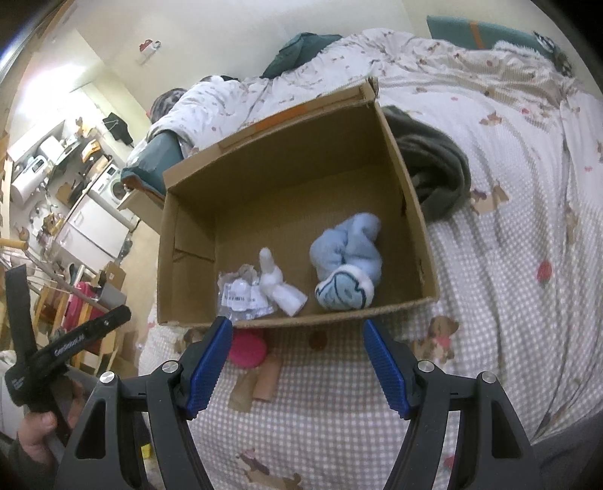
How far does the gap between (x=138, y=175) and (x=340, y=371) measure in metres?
0.653

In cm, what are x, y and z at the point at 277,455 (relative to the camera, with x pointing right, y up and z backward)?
(-2.1, -18.5, -16.3)

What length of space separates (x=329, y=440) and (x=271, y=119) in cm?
46.1

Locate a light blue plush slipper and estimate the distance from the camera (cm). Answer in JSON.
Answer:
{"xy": [347, 264], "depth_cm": 20.9}

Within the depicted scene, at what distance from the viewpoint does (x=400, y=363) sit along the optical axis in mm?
77

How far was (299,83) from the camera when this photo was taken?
0.869m

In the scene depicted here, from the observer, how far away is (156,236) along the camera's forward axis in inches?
72.11

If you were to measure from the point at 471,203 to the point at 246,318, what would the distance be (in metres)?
0.315

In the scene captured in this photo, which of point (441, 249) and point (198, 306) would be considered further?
point (198, 306)

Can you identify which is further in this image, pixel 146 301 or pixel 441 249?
pixel 146 301

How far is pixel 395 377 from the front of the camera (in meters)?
0.072

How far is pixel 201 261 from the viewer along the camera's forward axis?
1.044 ft

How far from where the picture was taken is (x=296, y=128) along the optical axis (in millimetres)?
204

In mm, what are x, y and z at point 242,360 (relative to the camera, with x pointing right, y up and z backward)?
(-65, -112, -240)

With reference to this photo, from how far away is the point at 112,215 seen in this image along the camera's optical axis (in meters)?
2.084

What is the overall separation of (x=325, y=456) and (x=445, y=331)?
0.508 feet

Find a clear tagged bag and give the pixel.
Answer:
[241,294]

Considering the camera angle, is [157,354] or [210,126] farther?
[210,126]

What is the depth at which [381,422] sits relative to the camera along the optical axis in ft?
0.489
